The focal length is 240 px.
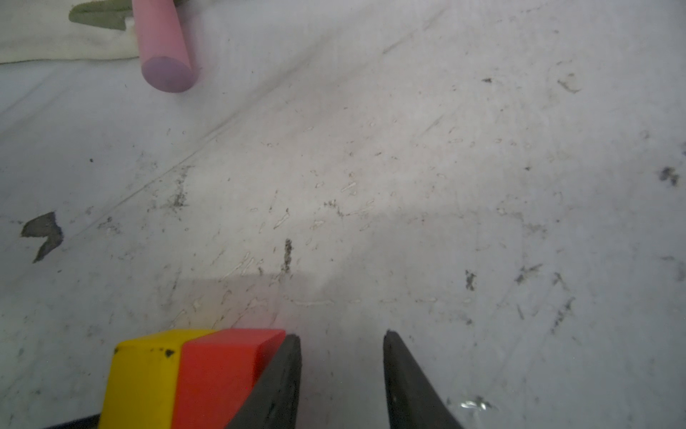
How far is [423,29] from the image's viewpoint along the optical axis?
0.141 meters

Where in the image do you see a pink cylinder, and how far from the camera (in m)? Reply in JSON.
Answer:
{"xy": [163, 40], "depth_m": 0.138}

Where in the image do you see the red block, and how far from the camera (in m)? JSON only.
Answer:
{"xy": [215, 374], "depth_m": 0.080}

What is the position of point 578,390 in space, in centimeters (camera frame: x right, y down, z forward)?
(9.0, 6.5, 9.1)

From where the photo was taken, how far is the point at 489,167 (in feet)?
0.381

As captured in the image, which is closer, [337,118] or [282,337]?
[282,337]

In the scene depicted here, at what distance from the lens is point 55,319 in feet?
0.423

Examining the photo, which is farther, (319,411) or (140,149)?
(140,149)

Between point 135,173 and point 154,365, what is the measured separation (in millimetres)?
110

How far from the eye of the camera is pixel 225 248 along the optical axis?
0.410ft

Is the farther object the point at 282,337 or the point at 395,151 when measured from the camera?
the point at 395,151

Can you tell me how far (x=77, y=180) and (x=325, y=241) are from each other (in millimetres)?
163

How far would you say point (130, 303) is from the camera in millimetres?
125

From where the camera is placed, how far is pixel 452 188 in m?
0.116

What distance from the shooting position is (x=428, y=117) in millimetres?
127

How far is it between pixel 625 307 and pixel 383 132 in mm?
121

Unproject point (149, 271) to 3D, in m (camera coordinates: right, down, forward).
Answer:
(-0.101, 0.032, 0.128)

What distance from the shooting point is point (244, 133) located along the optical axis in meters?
0.141
